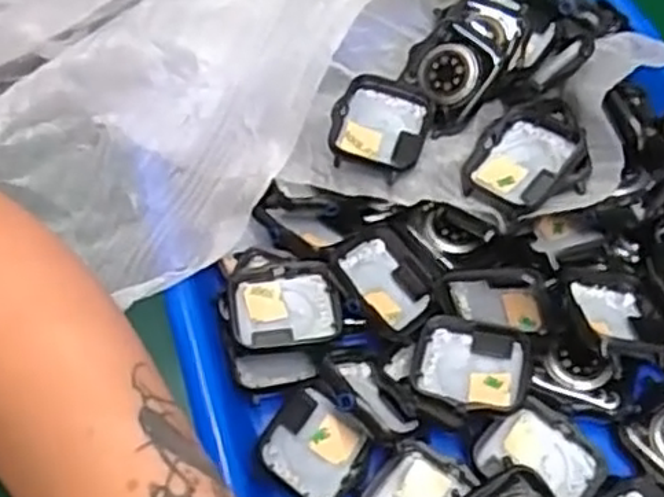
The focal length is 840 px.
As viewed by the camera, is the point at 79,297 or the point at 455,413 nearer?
the point at 79,297

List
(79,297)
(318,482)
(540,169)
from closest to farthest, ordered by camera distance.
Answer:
1. (79,297)
2. (318,482)
3. (540,169)

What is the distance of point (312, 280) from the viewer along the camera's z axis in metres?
0.336

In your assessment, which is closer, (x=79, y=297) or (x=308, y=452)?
(x=79, y=297)

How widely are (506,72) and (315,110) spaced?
0.083 meters

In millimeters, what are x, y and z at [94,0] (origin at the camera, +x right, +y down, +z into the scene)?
(-101, -105, 353)

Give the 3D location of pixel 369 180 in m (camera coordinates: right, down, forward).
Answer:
(0.015, -0.028, 0.340)

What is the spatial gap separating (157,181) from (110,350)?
0.402 ft

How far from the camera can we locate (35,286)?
0.263 metres

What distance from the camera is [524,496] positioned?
0.950 feet

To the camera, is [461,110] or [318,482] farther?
[461,110]

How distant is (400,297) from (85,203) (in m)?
0.144

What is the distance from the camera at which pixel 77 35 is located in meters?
0.362

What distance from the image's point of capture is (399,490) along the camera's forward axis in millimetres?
311

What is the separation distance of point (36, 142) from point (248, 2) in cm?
10.9

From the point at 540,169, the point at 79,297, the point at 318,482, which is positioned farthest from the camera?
the point at 540,169

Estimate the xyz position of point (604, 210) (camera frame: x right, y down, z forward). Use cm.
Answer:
(10.6, -1.5, 33.1)

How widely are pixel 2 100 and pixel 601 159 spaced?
24.8 cm

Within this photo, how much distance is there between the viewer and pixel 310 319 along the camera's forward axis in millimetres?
329

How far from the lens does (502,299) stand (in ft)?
1.094

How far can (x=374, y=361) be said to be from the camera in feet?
1.081

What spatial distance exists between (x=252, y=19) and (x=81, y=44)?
74 millimetres

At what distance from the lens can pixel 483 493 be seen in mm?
294
